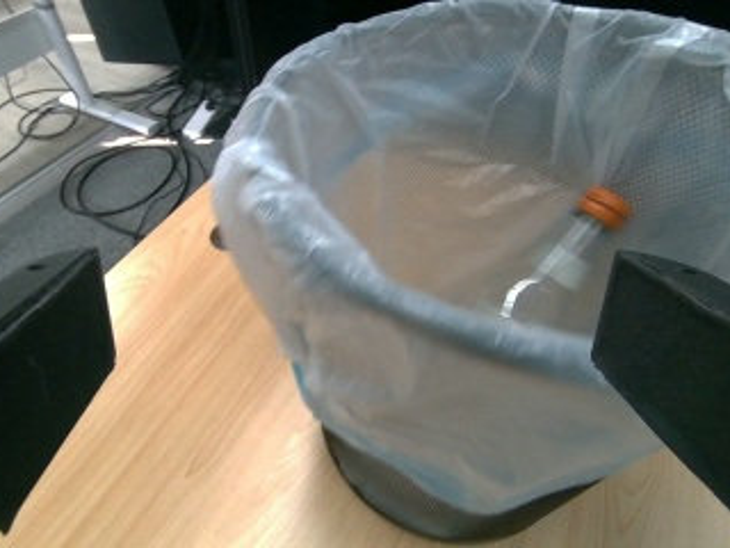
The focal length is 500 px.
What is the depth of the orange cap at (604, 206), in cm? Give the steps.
True size ≈ 2.8 cm
Edges: (582, 194), (626, 218)
Apparent size = √((626 − 582)² + (218 − 194)²) = 50 px
Distance from the camera = focal length × true size ÷ apparent size = 500 × 2.8 ÷ 50 = 28.0 cm
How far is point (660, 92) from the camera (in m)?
0.250
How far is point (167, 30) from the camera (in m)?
1.927
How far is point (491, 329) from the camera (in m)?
0.131
